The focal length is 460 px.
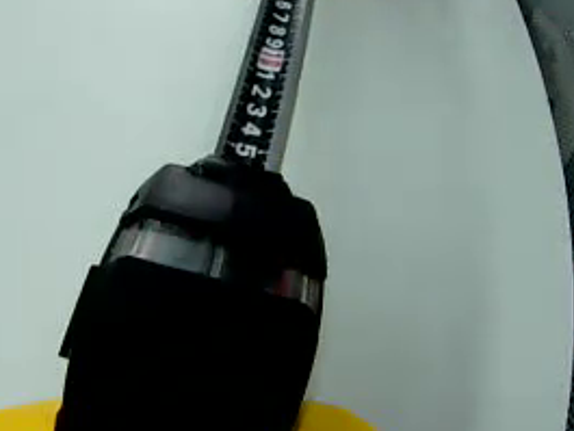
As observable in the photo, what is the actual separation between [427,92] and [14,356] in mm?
235

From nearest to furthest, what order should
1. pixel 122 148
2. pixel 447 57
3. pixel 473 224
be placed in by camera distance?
pixel 122 148
pixel 473 224
pixel 447 57

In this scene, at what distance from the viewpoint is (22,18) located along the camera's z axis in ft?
0.657

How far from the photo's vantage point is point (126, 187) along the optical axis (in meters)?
0.181

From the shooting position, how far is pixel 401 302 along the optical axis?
0.192 meters

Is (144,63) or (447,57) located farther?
(447,57)

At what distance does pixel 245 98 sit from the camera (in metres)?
0.190

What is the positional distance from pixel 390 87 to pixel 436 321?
122mm

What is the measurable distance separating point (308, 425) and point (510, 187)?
18.2 centimetres

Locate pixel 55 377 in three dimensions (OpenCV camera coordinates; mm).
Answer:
(-82, 61, 145)

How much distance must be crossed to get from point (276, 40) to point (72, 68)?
0.329ft

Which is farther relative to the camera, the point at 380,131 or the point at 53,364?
the point at 380,131

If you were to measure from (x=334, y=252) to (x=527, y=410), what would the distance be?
0.130 metres

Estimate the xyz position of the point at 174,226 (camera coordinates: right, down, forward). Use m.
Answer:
(-0.018, 0.002, 0.074)

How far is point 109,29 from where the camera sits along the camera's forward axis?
210mm

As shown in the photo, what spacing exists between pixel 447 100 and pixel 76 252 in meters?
0.201

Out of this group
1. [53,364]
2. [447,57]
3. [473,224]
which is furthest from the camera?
[447,57]

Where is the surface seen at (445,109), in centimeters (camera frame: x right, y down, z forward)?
(8.8, -5.5, 23.5)

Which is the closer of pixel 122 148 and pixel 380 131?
pixel 122 148

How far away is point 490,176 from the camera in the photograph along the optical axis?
0.739ft

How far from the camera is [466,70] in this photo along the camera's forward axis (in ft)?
0.829

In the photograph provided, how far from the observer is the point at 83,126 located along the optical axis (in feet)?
0.612

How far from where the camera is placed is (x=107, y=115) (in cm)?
19.1
